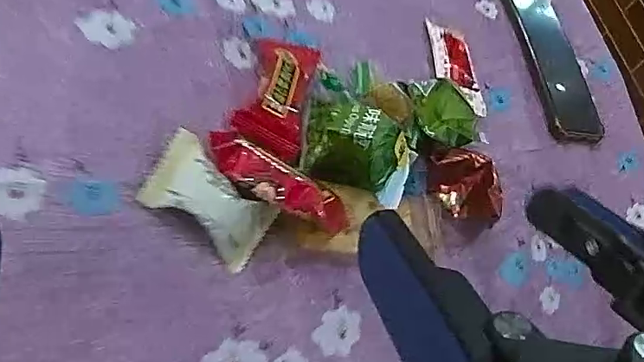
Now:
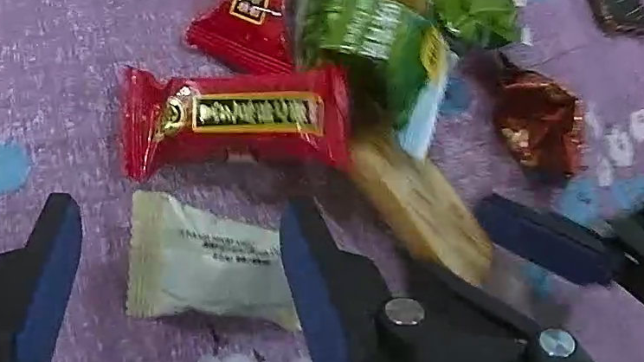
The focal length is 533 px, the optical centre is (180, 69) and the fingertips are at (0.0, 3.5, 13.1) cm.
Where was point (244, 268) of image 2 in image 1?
[261, 279]
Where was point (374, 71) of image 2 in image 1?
[361, 152]
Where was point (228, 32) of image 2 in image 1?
[260, 120]
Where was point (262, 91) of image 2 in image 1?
[282, 163]
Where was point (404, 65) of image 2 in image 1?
[383, 148]
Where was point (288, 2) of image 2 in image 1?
[303, 103]
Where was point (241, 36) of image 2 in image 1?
[269, 124]
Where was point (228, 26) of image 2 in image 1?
[261, 116]
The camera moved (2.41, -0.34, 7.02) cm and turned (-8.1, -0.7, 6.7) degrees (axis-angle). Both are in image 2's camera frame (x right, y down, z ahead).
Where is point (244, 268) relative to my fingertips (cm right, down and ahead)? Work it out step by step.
Same point in image 1: (261, 279)
Lens distortion: large, but it mostly cancels out here
Corrected for the turn = (261, 279) rotated by (8.1, 0.7, -6.7) degrees = (283, 186)
Disparity in y = 186 - 268 = -82 px
Pixels from centre = 186 - 69 = 117 px
Depth = (focal length * move down - pixels from centre * move ahead) / disparity = (533 * (-0.34) - 117 * 7.02) / (-82) = (-181.22 - 821.34) / (-82) = -1002.56 / (-82) = 12.2 cm
Right of the camera: about 1.6 cm
Down from the camera: about 4.8 cm
From the fingertips = (right, down, depth) - fingertips = (1.6, 4.8, 12.2) - (0.0, 3.5, 13.1) = (1.6, 1.3, -0.9) cm
Between the fingers? maybe
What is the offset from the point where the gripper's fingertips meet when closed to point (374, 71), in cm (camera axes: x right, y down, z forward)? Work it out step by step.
Same point in image 1: (361, 152)
Lens distortion: too large to triangulate
Depth: about 15.4 cm
Right of the camera: about 5.9 cm
Down from the camera: about 0.1 cm
From the fingertips = (right, down, depth) - fingertips = (5.9, 0.1, 15.4) - (0.0, 3.5, 13.1) = (5.9, -3.4, 2.3) cm
Between the fingers? no
